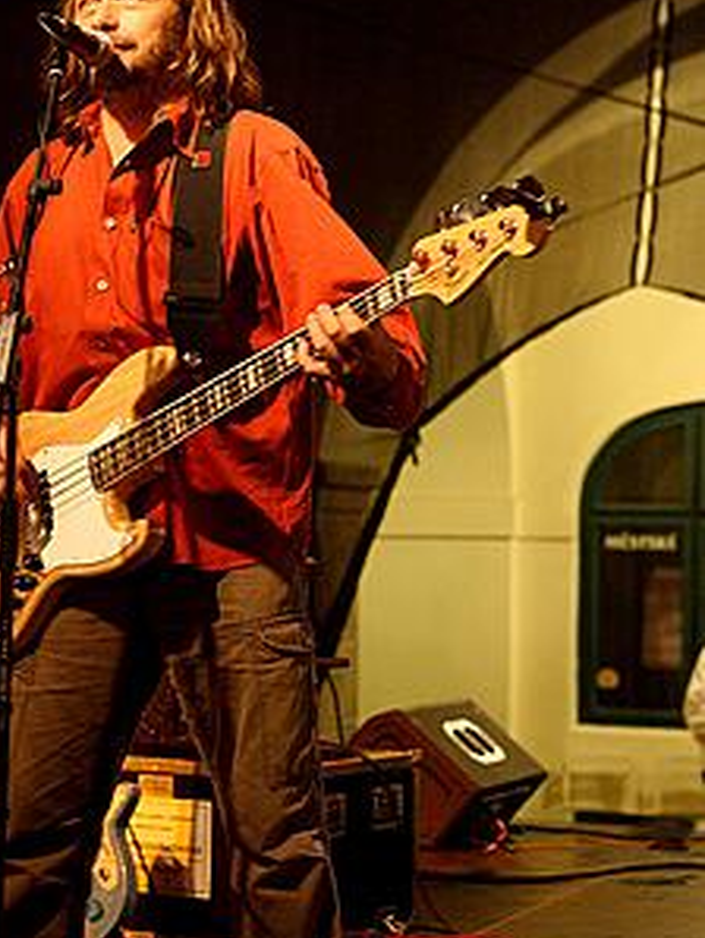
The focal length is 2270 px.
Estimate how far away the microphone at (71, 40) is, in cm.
324.8
